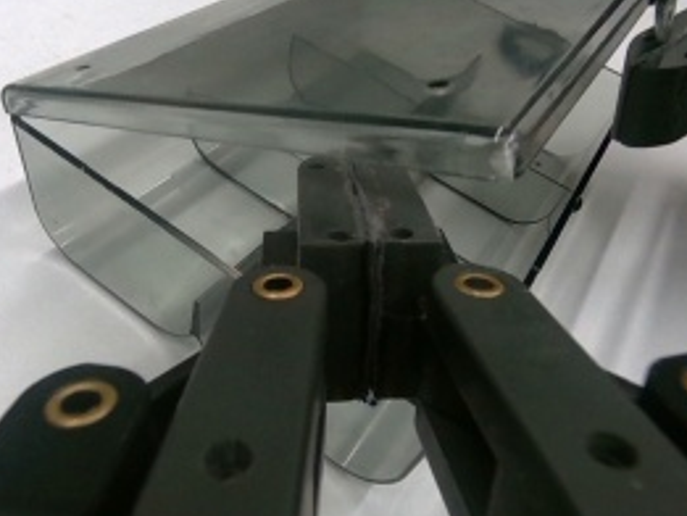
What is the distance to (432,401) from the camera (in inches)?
3.32

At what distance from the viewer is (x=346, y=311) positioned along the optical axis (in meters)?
0.086

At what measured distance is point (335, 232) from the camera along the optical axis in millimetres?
88

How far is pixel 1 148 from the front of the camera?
0.601 feet

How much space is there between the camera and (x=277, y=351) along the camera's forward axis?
65mm

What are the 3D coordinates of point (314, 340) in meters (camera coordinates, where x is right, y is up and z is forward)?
(-0.004, -0.010, 0.067)

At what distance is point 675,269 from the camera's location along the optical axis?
0.751 ft

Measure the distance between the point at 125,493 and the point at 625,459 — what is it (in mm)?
47

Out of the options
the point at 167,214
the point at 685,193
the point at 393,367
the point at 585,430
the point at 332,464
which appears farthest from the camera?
the point at 685,193

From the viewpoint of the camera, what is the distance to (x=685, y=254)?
23.7cm

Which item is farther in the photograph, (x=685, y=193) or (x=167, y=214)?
(x=685, y=193)

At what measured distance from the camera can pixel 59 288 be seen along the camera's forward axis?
0.156 m

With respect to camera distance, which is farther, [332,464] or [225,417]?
[332,464]

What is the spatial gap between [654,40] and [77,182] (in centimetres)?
14.3

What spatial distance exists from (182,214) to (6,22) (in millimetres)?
131

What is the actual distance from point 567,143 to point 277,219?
0.148 metres

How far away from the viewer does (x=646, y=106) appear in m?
0.134

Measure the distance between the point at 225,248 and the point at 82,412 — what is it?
0.387 feet

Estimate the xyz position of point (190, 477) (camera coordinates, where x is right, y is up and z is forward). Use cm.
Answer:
(-1.3, -1.9, 4.9)

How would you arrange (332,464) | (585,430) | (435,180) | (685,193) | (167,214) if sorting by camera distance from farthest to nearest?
(685,193) > (435,180) > (167,214) > (332,464) > (585,430)

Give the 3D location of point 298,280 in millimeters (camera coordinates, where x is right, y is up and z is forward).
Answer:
(-6, -3, 79)

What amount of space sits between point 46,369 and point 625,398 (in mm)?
132

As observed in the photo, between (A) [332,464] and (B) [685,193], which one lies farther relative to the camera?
(B) [685,193]
